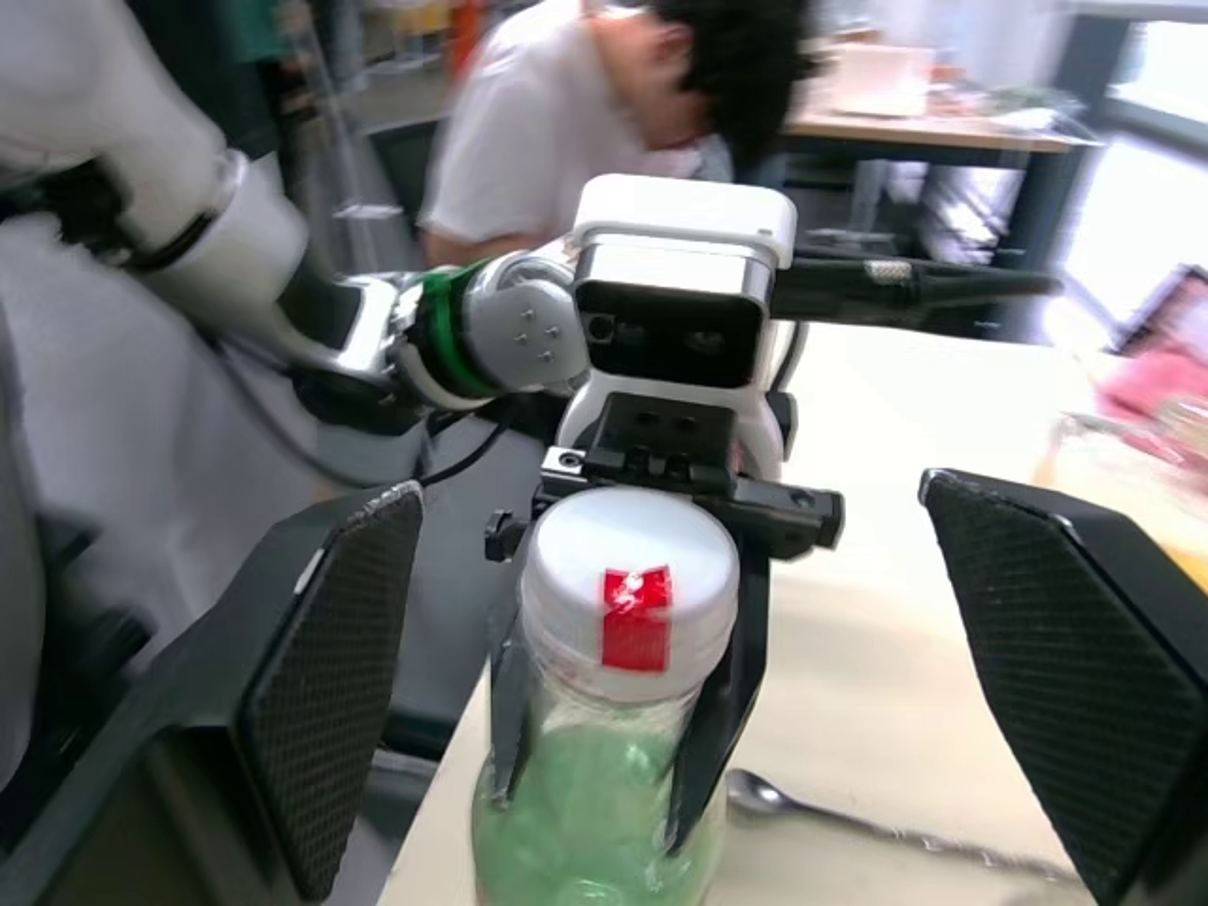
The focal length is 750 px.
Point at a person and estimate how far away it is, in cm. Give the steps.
Position in the image: (623, 114)
Endpoints: (433, 156), (803, 42)
Apparent size = √((803 − 433)² + (156 − 42)²) = 387 px
Physical size ≈ 45.3 cm
Depth = focal length × physical size / apparent size = 750 × 45.3 / 387 = 87.8 cm
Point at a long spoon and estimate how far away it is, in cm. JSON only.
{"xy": [850, 823], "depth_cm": 28.6}
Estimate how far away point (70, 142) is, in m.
0.234
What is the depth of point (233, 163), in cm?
29.2
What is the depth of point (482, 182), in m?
0.918
